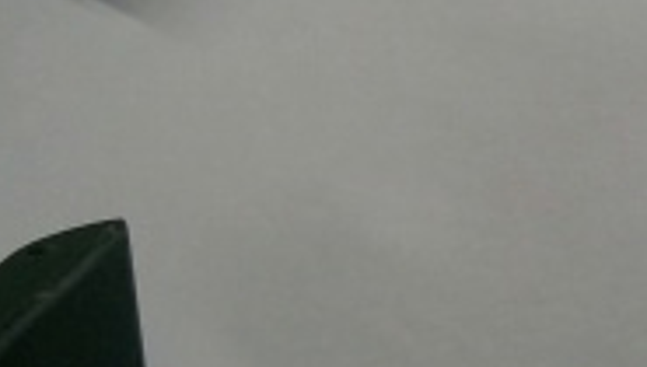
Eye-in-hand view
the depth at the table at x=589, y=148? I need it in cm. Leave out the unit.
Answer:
18.7
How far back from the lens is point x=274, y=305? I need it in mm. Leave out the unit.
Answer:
184
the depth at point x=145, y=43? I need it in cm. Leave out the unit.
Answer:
23.7
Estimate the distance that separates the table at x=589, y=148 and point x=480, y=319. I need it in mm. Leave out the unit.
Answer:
54
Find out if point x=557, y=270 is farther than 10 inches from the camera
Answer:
No.
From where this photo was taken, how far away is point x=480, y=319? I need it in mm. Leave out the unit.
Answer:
170
